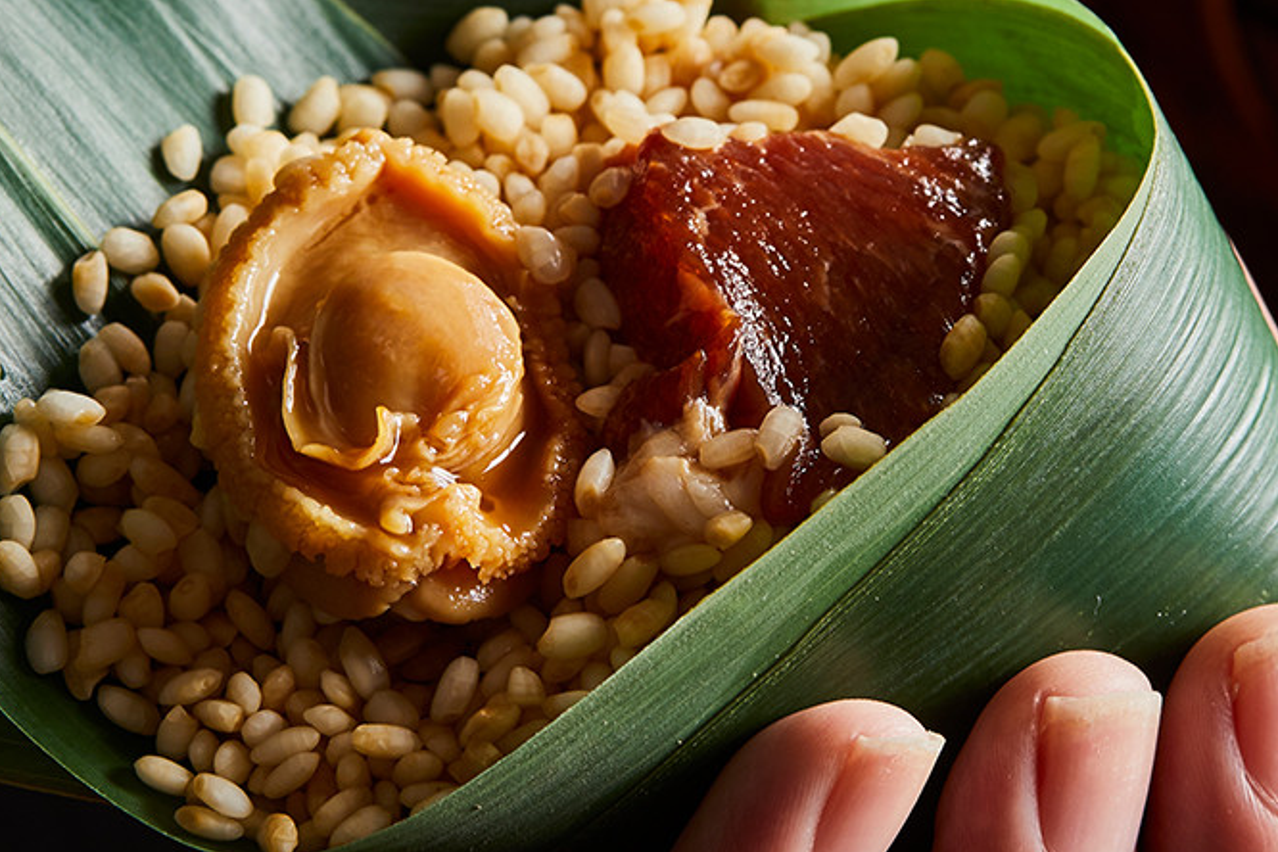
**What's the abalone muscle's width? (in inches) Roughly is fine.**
1 inch.

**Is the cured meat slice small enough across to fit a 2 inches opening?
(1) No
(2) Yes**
(2) Yes

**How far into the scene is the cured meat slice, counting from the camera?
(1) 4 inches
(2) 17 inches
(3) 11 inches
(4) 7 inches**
(4) 7 inches

